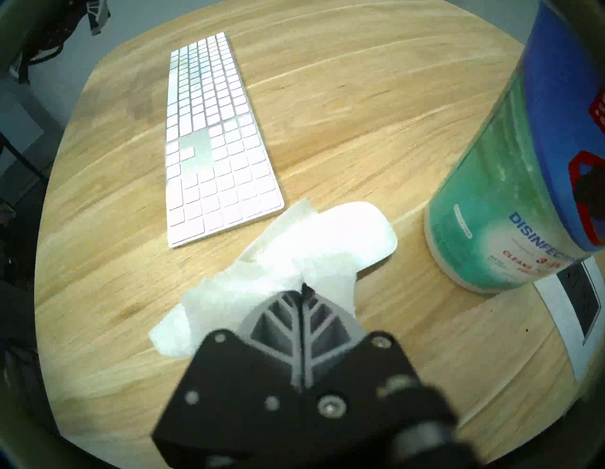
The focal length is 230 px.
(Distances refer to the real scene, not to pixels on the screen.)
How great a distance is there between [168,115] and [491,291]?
407 mm

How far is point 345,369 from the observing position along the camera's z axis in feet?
0.200

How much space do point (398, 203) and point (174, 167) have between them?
0.238m

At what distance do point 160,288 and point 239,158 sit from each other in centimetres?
14.8

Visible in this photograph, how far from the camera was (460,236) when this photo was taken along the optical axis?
14.4 centimetres

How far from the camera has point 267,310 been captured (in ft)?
0.308

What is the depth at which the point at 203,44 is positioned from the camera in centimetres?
36.7

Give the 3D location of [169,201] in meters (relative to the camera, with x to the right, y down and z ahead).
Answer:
(-0.133, -0.028, 0.225)

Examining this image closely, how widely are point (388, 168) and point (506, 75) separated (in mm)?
351

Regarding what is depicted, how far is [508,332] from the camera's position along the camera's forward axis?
0.156 meters

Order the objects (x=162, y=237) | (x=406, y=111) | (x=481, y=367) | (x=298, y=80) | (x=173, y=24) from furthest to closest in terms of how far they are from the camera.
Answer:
(x=173, y=24)
(x=298, y=80)
(x=406, y=111)
(x=162, y=237)
(x=481, y=367)

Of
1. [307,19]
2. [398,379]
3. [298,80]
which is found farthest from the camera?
[307,19]

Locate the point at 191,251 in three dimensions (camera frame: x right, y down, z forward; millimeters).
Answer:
(-99, 21, 206)

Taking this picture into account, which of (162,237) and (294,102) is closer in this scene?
(162,237)

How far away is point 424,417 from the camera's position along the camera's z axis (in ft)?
0.140

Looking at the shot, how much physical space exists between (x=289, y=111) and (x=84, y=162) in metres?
0.298

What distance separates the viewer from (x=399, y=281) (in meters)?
0.183

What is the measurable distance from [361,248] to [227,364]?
14.1 centimetres

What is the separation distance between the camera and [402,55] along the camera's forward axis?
32.3cm

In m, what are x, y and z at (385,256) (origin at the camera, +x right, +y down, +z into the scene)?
(0.070, 0.022, 0.182)

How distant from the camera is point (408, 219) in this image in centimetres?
20.5

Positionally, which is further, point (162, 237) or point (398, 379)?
point (162, 237)
